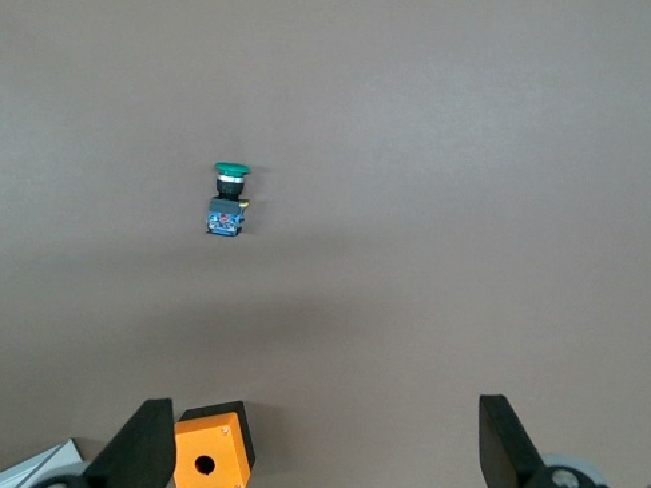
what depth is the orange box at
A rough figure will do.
57cm
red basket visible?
no
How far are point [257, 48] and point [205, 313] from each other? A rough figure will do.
31cm
